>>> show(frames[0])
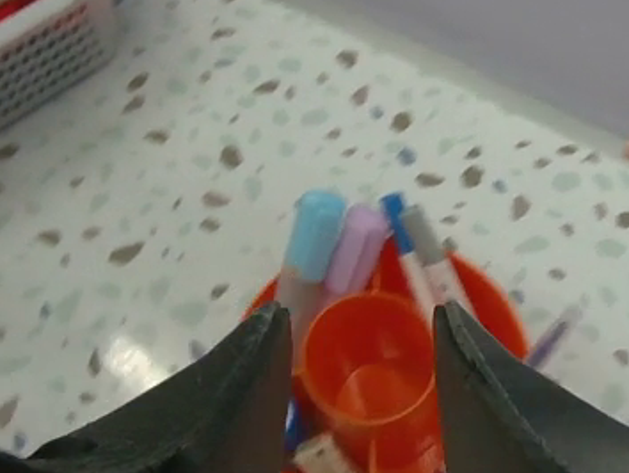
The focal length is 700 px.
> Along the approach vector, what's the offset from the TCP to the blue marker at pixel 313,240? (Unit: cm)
approx. 13.5 cm
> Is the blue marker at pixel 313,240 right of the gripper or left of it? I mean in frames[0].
left
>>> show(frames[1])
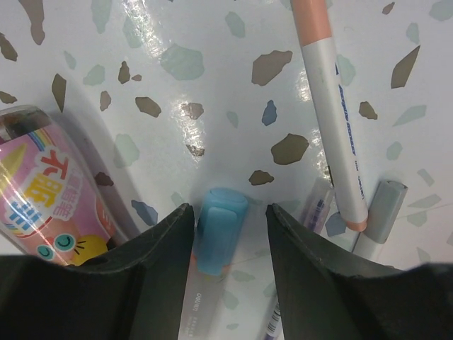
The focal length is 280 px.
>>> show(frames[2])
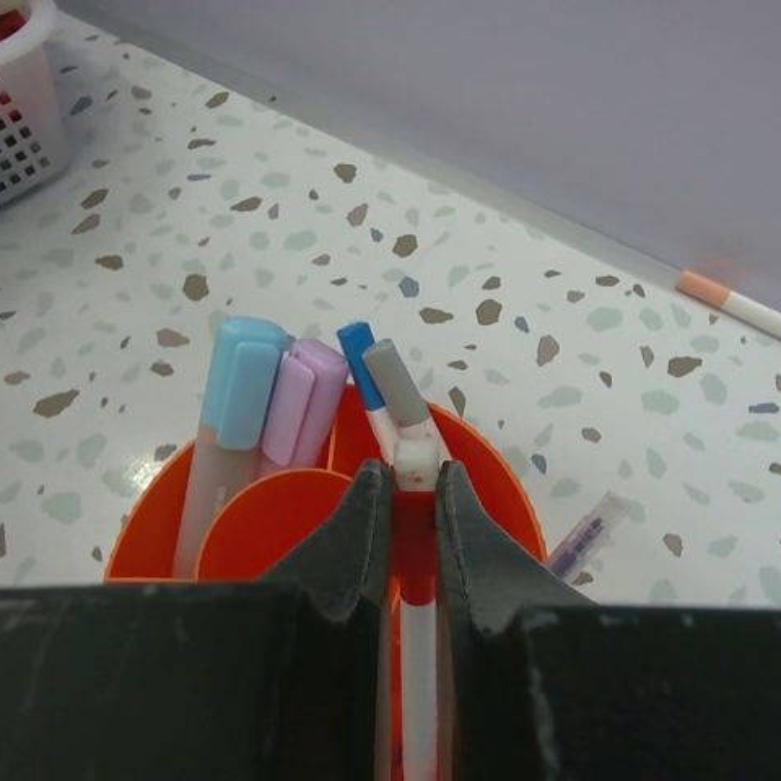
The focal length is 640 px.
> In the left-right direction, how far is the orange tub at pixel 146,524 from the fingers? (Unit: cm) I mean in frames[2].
left: 9.6 cm
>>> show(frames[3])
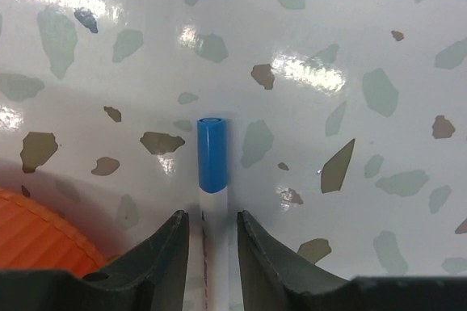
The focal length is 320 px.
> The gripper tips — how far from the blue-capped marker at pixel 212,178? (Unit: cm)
approx. 2.1 cm
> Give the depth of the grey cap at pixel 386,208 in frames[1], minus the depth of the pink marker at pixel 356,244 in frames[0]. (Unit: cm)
-20.9 cm
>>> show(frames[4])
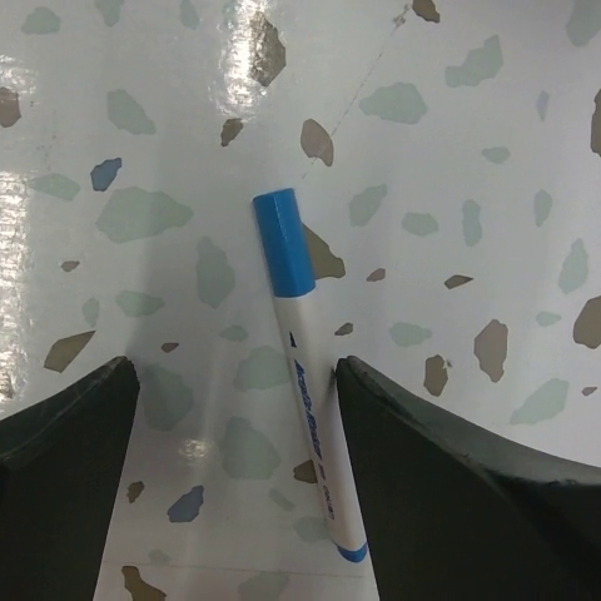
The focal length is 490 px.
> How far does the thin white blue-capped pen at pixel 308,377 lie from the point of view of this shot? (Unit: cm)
approx. 15.7 cm
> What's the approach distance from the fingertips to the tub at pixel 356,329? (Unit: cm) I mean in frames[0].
approx. 9.6 cm
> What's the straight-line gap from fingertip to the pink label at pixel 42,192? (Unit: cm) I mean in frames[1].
approx. 8.6 cm
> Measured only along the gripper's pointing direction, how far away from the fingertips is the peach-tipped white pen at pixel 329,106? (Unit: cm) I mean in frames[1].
approx. 2.4 cm
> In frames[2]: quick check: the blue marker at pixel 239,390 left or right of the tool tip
left
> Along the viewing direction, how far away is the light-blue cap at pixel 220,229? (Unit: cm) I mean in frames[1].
approx. 14.0 cm
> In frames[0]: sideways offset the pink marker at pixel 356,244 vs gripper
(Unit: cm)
left: 0.4 cm
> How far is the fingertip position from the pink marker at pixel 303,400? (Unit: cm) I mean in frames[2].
approx. 8.0 cm
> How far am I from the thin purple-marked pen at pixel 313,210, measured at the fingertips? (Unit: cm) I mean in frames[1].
approx. 4.5 cm
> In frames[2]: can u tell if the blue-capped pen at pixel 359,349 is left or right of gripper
left
